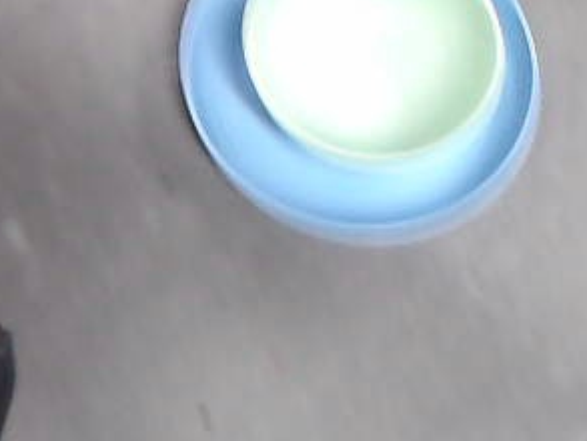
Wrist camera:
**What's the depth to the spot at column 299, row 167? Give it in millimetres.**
Roughly 501 mm

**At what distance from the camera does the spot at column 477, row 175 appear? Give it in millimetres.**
Roughly 499 mm

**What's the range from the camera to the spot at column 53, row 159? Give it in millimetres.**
Roughly 504 mm

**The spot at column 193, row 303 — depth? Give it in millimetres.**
Roughly 485 mm

